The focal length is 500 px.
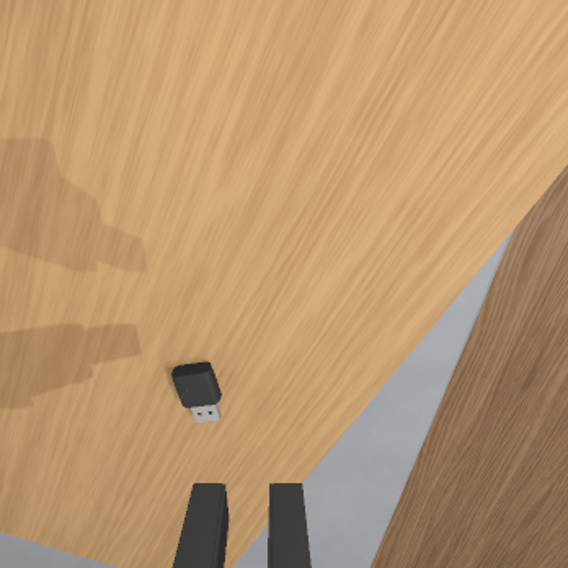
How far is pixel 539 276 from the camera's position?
0.971 meters

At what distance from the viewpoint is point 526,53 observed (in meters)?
0.165

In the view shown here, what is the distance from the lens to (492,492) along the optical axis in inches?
49.80

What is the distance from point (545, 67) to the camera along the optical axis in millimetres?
167

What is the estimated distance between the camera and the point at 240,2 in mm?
159

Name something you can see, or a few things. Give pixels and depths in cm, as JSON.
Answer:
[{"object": "plug", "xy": [198, 390], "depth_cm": 22.0}]

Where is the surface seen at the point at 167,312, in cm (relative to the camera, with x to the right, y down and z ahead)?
(-5.0, 1.3, 21.2)

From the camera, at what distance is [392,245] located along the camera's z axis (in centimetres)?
19.6

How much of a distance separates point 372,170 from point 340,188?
0.013 metres

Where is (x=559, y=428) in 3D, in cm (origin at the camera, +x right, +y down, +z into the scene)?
(64.4, 34.2, 115.5)

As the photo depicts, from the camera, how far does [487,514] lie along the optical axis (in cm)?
130.9

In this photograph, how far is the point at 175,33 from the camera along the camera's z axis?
0.536 ft
